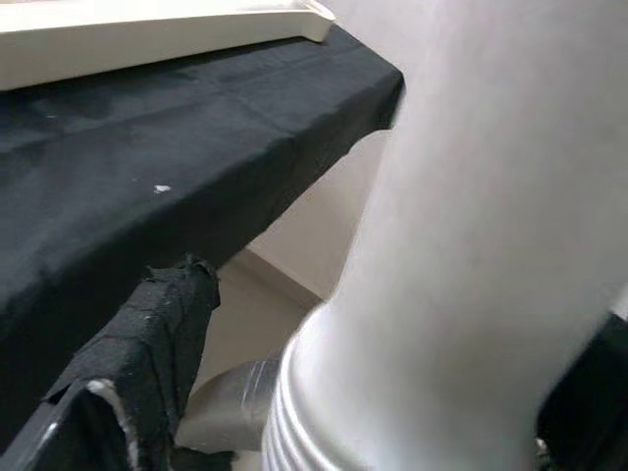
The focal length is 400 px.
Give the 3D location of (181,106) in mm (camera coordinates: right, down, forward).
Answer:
(-97, -93, 287)

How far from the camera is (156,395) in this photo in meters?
0.067

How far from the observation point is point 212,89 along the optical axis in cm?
32.1

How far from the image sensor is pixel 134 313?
0.070 meters

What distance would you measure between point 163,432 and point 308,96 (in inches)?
14.11

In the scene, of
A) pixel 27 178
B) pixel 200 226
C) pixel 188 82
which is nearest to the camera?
pixel 27 178

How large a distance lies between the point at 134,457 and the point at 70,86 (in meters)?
0.261

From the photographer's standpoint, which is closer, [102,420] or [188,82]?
[102,420]

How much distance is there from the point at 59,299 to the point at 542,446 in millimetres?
176

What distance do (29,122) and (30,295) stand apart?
11.4cm

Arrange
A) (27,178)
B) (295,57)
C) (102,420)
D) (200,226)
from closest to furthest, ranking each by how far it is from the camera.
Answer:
(102,420)
(27,178)
(200,226)
(295,57)

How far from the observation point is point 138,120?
0.257 metres

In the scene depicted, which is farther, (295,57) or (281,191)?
(295,57)

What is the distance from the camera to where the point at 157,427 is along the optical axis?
68 millimetres

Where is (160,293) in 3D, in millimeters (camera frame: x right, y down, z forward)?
(-30, 11, 76)

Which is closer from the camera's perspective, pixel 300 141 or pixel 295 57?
pixel 300 141

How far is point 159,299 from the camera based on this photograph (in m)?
0.074

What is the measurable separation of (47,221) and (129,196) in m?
0.041

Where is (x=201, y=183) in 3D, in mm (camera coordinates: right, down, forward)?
(-68, -31, 240)

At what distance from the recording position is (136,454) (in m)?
0.062

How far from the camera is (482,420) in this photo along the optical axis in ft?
0.210

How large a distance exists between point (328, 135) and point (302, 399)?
1.110 feet

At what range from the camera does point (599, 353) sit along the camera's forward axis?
62 mm
